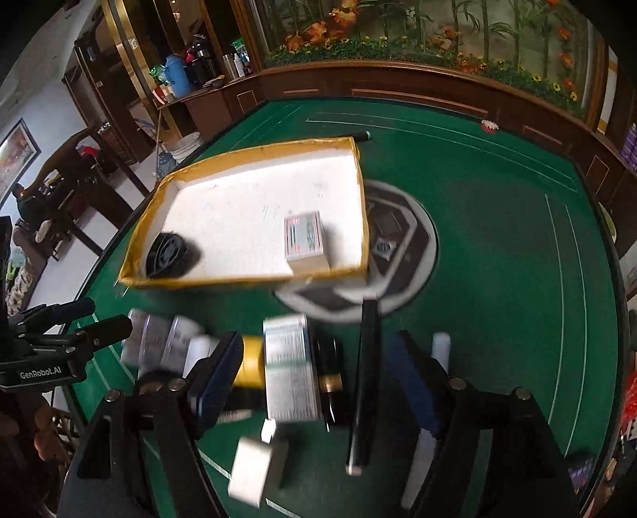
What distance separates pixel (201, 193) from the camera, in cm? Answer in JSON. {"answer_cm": 32.1}
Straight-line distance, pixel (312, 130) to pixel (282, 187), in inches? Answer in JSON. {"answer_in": 7.9}
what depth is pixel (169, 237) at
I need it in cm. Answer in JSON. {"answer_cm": 26.3}
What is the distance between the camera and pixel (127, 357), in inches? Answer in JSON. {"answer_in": 7.5}
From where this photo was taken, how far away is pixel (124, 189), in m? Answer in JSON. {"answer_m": 2.269}
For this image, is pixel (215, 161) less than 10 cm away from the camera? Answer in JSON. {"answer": false}
